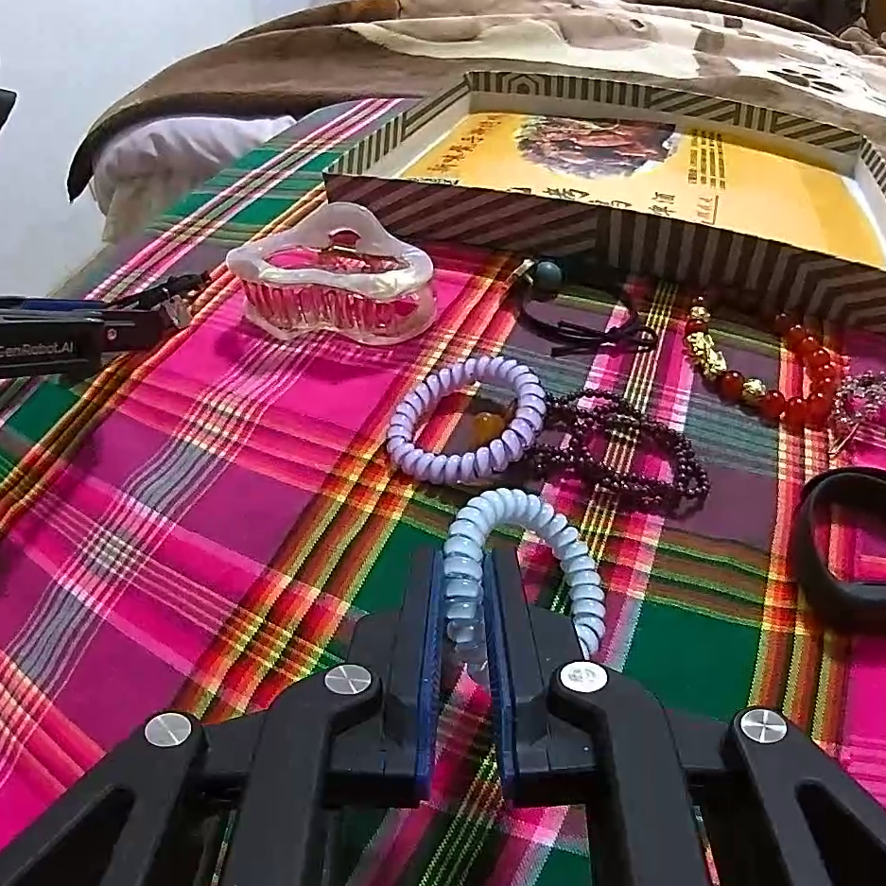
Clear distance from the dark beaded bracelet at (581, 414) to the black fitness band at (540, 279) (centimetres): 2.4
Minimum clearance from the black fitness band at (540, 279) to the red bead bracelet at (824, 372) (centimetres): 1.3
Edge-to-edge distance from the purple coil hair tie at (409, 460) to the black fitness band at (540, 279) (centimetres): 3.1
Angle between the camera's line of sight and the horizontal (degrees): 50
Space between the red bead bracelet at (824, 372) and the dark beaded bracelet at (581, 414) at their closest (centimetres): 3.3
